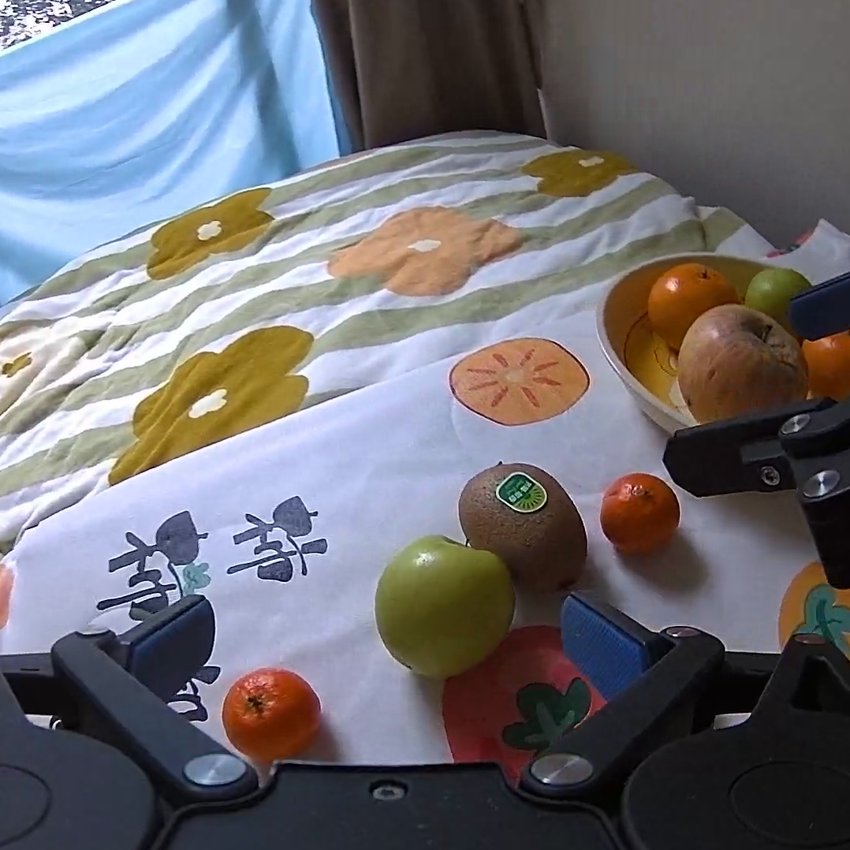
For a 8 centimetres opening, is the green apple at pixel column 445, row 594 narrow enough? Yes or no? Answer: yes
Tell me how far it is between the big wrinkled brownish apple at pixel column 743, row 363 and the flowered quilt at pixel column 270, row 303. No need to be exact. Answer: They're about 69 centimetres apart.
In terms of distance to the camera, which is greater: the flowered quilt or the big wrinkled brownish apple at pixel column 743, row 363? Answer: The flowered quilt is further.
